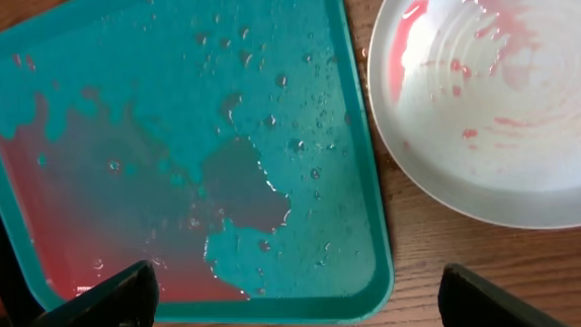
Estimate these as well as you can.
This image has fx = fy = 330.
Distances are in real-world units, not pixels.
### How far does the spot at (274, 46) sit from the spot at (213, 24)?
around 55 mm

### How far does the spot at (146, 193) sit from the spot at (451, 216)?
around 267 mm

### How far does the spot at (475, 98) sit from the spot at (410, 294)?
around 155 mm

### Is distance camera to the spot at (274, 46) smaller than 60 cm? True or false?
true

